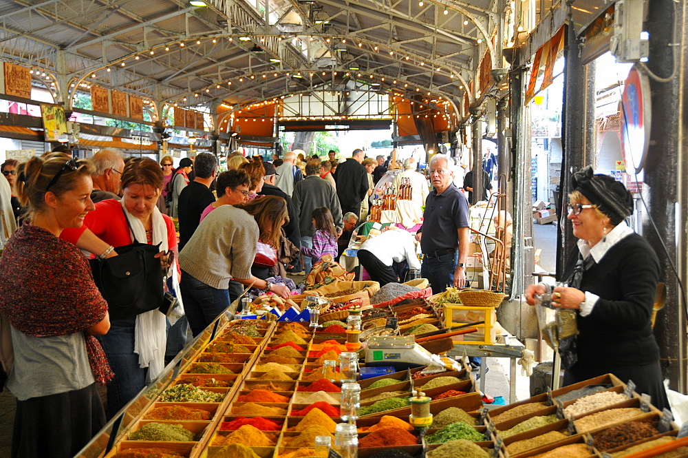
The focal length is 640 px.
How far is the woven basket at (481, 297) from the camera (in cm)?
349.4
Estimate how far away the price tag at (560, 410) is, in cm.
217.5
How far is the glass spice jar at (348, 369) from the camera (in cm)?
284.2
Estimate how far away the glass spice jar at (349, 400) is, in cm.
240.0
